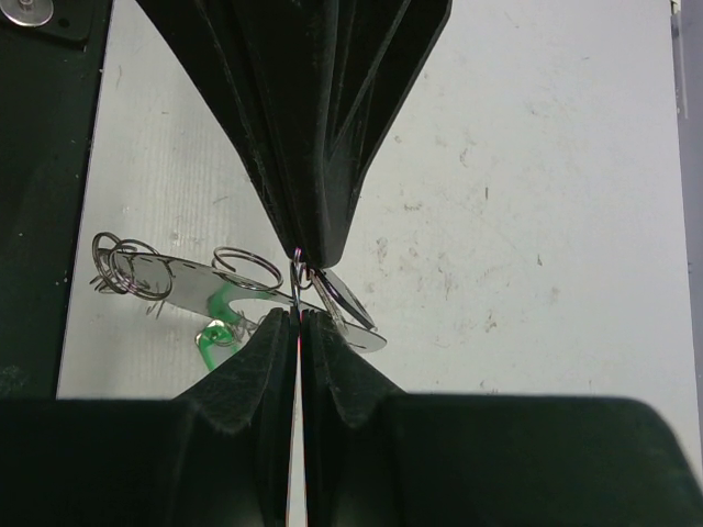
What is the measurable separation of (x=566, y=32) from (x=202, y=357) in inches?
21.69

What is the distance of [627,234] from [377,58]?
58.1cm

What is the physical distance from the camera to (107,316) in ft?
0.92

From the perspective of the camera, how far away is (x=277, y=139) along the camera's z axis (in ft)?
0.33

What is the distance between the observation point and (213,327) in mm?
314

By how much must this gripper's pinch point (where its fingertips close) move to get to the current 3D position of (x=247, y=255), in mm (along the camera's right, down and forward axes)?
(-56, -24, 182)

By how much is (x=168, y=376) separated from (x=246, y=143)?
0.766 ft

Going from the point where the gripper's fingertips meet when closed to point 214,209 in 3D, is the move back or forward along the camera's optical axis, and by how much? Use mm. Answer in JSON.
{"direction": "forward", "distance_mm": 178}

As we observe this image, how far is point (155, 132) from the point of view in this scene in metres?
0.31

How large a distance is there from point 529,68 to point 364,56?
0.50 m

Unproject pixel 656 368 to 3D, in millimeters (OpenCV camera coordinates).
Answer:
(353, 122, 584)

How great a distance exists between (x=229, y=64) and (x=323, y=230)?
0.05 meters

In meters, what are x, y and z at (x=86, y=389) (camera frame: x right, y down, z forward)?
(-0.158, 0.075, 0.269)

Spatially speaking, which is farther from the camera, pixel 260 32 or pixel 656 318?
pixel 656 318

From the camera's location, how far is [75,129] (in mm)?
284

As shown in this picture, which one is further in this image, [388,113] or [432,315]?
[432,315]

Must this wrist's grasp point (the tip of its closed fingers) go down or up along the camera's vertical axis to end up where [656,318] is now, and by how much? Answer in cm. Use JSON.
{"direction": "down", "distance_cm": 4.8}

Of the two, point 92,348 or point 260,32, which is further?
point 92,348

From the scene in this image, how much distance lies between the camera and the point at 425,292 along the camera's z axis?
1.369ft

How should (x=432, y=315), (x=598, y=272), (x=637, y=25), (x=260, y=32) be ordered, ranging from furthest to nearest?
(x=637, y=25), (x=598, y=272), (x=432, y=315), (x=260, y=32)

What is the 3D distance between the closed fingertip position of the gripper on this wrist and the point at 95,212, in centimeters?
20.4

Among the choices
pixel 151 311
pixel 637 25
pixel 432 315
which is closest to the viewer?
pixel 151 311

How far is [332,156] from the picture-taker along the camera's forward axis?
0.11 m

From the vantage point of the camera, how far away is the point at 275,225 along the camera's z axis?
0.13 metres

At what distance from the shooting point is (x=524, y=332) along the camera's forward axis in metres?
0.47

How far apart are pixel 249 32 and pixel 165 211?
0.25 metres

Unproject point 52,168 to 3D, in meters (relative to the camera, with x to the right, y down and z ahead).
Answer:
(-0.183, -0.058, 0.274)
